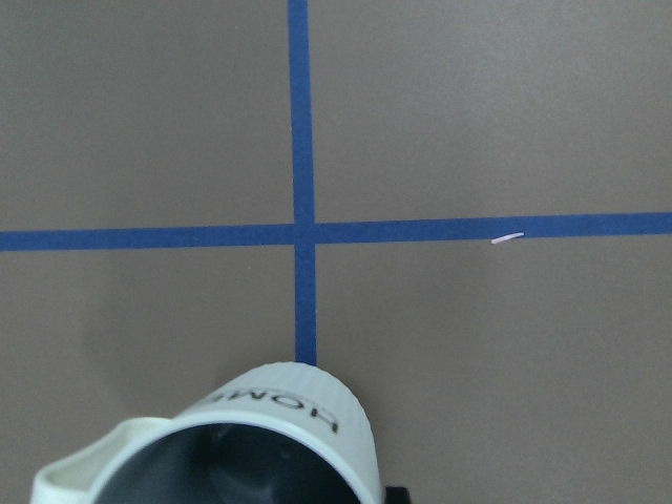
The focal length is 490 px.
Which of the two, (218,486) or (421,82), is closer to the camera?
(218,486)

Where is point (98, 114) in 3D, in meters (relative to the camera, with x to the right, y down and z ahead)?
(-0.120, -0.068, 0.243)

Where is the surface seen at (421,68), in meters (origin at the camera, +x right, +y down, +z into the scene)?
(0.040, -0.087, 0.233)

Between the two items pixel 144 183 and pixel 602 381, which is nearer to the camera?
pixel 602 381

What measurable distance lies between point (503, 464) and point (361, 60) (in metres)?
0.199

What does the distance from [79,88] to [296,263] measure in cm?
14.2

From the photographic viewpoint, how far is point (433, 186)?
0.749ft

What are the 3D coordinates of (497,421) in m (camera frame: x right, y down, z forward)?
(0.072, 0.077, 0.218)

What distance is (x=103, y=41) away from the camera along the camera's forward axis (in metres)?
0.246

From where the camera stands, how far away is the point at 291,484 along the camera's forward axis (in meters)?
0.211

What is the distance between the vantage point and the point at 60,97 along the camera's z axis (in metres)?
0.246

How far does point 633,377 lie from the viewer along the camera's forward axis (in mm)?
216

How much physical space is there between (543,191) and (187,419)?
17.9 centimetres

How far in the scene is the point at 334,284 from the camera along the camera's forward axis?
0.228 metres

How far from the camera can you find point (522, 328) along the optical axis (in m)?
0.221

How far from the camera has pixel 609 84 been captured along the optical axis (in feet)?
0.741

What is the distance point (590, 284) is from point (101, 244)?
0.232 m

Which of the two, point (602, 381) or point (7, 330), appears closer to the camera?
point (602, 381)

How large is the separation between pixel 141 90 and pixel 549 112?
0.198m

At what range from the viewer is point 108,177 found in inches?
9.46

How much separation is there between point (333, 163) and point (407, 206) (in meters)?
0.041
